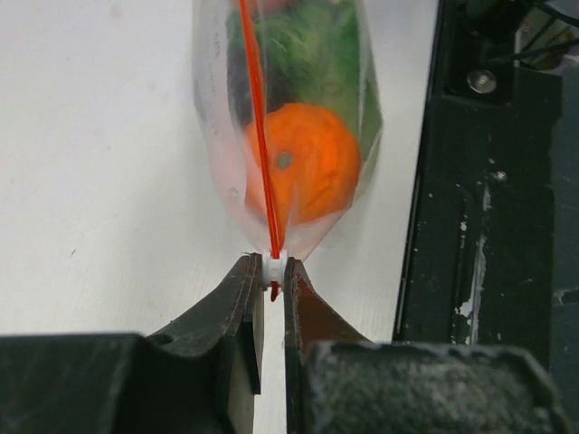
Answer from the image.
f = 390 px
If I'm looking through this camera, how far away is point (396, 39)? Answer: 43.3 centimetres
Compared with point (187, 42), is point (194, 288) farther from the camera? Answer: no
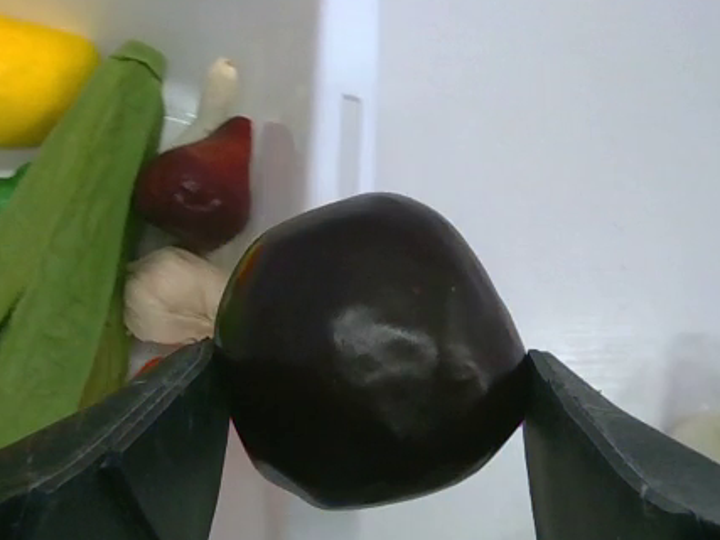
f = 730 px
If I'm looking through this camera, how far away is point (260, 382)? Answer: 13.1 centimetres
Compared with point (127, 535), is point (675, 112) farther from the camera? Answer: yes
